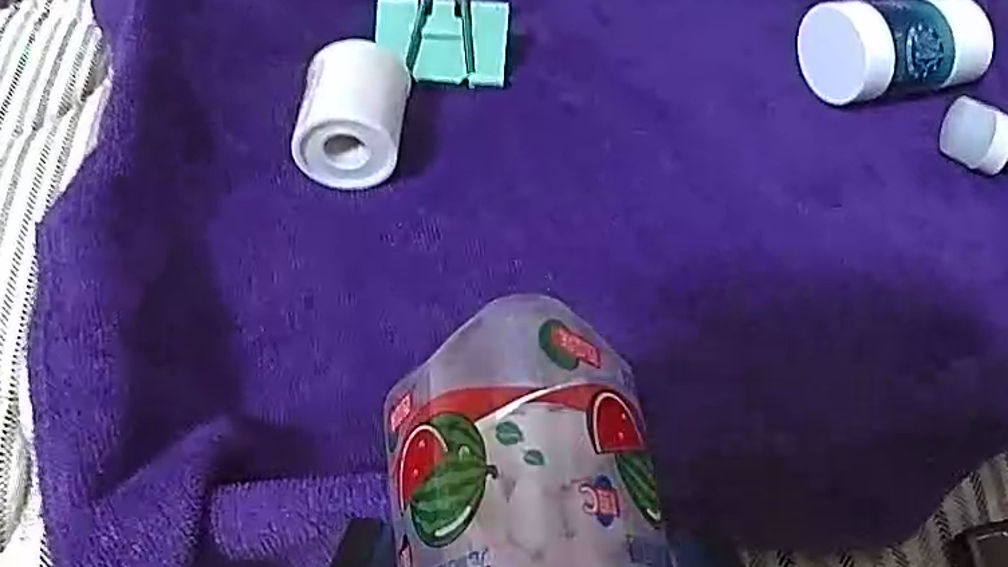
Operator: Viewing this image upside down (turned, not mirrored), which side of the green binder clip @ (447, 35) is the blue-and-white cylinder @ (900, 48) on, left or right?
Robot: left
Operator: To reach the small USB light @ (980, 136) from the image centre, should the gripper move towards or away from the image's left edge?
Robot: away from
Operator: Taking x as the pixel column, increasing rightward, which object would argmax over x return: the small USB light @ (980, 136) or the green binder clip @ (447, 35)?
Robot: the small USB light
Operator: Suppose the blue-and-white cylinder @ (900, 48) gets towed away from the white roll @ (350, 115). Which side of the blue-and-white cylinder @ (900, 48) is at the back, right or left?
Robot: left
